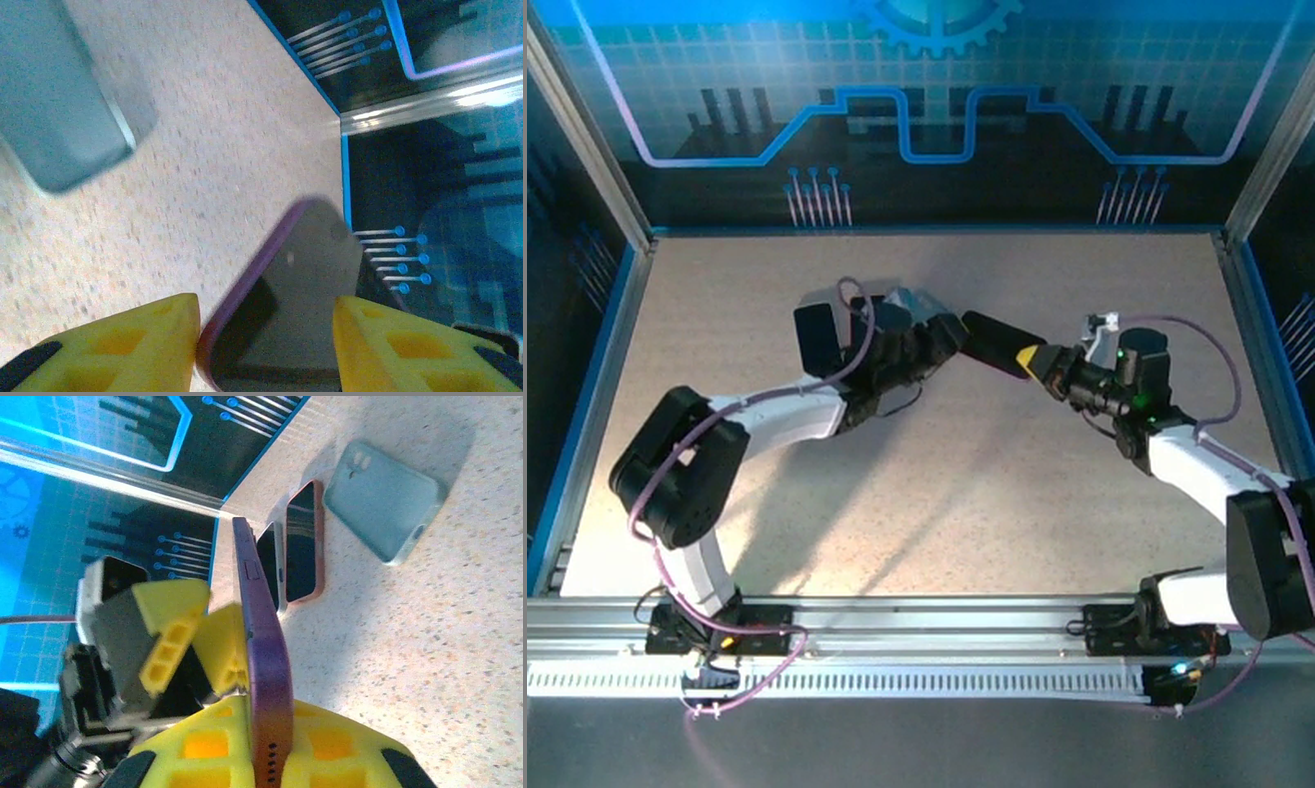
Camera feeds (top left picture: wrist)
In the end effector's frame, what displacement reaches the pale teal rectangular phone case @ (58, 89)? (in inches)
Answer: About 4.9 in to the left, 1.7 in up and 5.0 in forward.
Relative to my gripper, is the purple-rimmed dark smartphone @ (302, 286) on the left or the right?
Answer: From what I can see, right.
